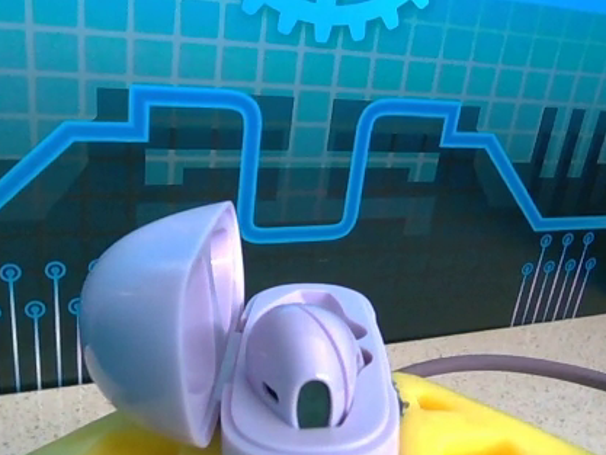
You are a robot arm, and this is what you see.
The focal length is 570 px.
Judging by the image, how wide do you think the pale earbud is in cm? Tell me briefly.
Close to 1.4 centimeters.
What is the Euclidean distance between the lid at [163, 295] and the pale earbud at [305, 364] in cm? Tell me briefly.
approx 1.7 centimeters
